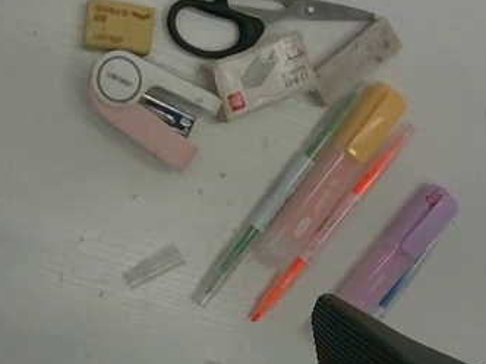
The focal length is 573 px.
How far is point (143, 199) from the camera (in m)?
0.306
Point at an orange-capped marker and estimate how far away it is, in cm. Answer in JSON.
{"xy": [332, 175], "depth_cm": 31.5}
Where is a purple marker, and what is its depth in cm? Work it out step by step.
Position in the image: (398, 249)
Opposite edges: (382, 235), (415, 262)
Size in the image = √((415 − 382)² + (262 − 235)²) = 43 px
Actual size ≈ 2.5 cm
Distance from the camera = focal length × actual size / size in the image = 573 × 2.5 / 43 = 33.3 cm
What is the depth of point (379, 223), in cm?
34.2
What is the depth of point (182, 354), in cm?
33.0
